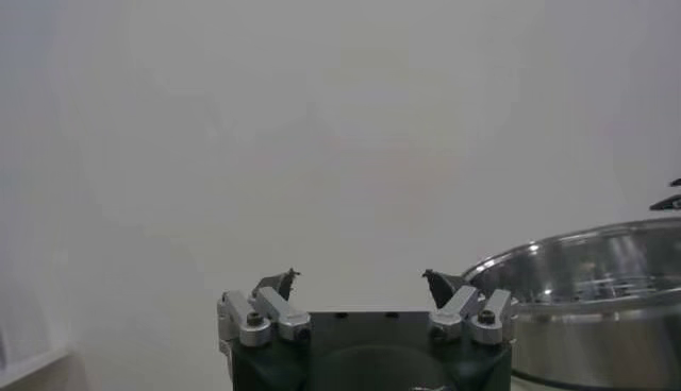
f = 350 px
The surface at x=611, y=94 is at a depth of 68.0cm.
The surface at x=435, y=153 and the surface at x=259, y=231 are 35.8cm apart.
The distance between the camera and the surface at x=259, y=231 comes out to 63.8cm.
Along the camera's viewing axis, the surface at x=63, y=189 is 60.6cm out.
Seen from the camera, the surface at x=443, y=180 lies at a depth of 66.0cm.
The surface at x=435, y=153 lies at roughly 65.8cm from the camera.
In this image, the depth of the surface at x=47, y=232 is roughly 61.1cm.
